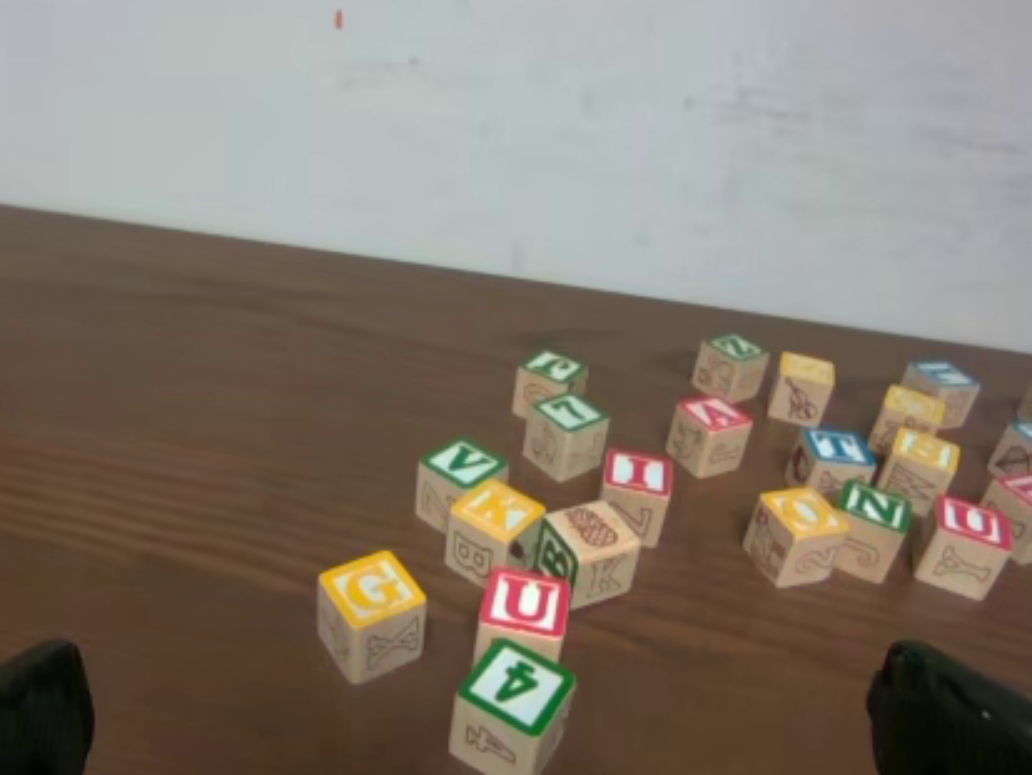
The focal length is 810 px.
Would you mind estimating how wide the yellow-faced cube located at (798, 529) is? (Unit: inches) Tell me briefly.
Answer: Around 1.7 in across.
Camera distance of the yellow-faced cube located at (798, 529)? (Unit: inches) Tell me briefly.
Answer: It's 13.5 in away.
